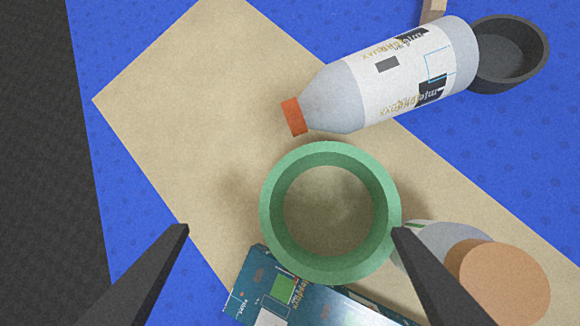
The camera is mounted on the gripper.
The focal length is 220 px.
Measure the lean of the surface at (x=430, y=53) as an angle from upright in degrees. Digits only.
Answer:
77
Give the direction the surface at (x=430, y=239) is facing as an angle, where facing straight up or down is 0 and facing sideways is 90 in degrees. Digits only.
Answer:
66
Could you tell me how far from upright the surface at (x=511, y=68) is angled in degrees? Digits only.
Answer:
90
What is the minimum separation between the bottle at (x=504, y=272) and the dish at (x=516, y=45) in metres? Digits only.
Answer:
0.118
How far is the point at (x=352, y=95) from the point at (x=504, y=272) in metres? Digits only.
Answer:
0.117
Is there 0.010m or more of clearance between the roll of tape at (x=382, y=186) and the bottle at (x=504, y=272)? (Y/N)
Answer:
N.
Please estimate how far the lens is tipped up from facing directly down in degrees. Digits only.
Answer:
15
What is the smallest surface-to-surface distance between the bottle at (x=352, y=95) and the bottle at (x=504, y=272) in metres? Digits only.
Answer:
0.076
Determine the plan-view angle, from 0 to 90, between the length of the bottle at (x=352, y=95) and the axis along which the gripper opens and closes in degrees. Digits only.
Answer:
20
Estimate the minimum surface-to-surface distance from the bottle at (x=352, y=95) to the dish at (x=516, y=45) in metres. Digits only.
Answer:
0.015
